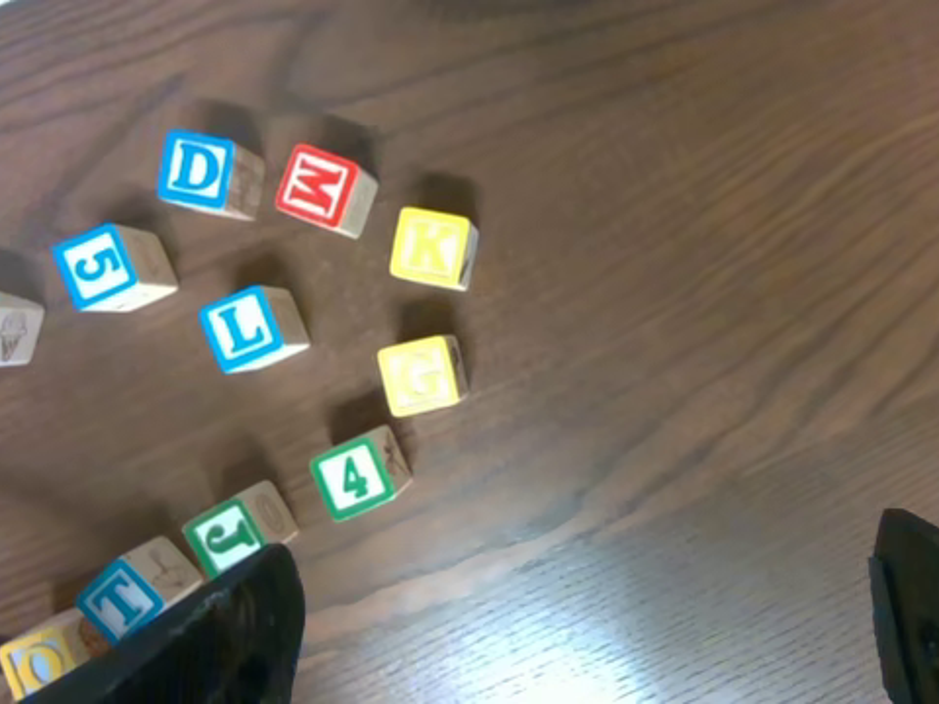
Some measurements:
Query: Lateral offset, tool tip to the wooden block at <118, 274> (metres)? Leave out the unit. Count right as positive.
Result: -0.197
Query: How far away along the pointing direction is the wooden block at <118, 274> from the gripper fingertips (metres)? Leave out the unit.
Result: 0.190
